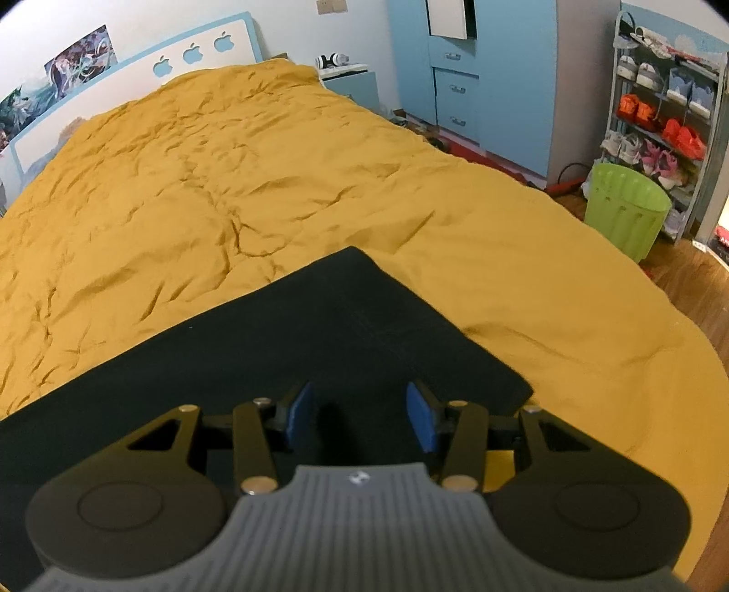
- does pixel (480, 189) sit closer to the lens than pixel (477, 339) does
= no
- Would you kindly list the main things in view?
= Bed, yellow bedding, dark garment, gripper, blue cabinets, shoe rack, shoes, green basket
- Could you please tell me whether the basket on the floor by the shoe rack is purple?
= No, it's green.
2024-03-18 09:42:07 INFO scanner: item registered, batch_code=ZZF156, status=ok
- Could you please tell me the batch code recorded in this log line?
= ZZF156
- Estimate depth: the pants near (319, 328). Give it in m. Leave out the unit.
= 0.221
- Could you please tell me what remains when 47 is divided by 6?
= 5
- what depth is pixel (458, 312) at
Give it in m. Leave out the unit.
= 0.215
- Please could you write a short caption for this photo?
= Dark trousers laid on a yellow bed
